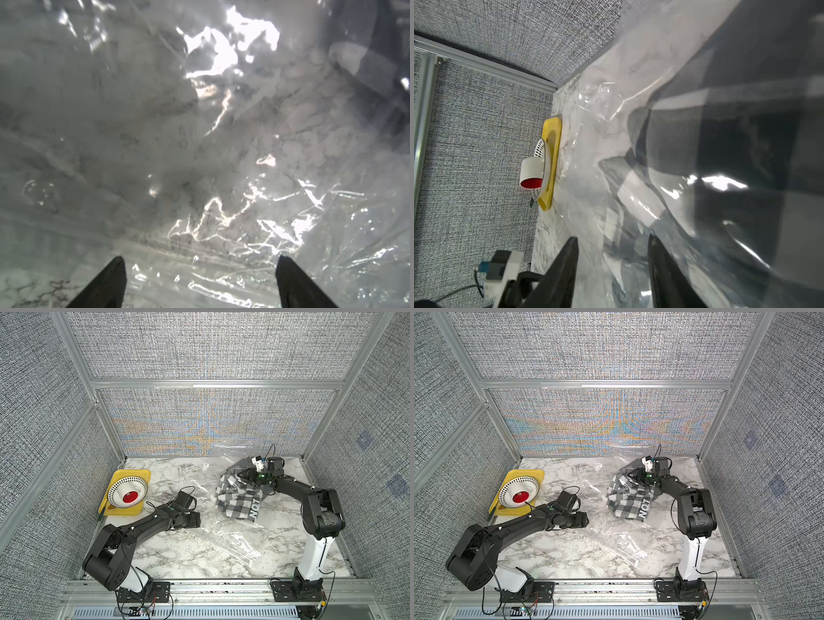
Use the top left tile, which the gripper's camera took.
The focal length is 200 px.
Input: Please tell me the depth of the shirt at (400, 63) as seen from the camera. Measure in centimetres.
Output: 17.8 centimetres
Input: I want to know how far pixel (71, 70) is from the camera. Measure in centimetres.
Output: 10.1 centimetres
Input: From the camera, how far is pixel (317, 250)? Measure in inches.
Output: 6.9 inches
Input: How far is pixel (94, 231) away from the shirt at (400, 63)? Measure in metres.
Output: 0.268 metres
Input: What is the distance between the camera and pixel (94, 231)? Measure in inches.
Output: 4.5 inches
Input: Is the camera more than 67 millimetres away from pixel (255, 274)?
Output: yes
